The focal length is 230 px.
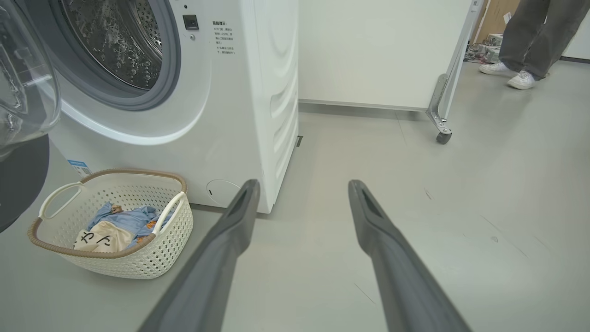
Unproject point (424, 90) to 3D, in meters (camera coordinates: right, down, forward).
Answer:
(0.567, -0.398, 0.966)

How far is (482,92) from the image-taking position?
139.3 centimetres

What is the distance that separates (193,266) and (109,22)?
80.4cm

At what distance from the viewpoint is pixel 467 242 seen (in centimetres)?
57.3

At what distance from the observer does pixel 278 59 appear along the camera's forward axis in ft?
1.765

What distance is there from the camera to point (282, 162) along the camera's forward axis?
0.708m

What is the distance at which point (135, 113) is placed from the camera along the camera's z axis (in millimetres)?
499

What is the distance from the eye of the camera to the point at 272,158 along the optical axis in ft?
1.895

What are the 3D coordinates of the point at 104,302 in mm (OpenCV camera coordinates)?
(-412, 264, 472)

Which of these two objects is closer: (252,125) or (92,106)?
(252,125)

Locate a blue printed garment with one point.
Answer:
(133,216)

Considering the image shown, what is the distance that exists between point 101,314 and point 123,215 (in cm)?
21.9

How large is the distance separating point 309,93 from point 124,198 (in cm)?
83.6

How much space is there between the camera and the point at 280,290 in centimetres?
49.3

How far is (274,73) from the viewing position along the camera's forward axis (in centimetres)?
51.3

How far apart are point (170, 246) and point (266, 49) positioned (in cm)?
47.0

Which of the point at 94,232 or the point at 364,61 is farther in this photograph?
the point at 364,61

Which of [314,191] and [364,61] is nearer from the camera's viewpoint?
[314,191]
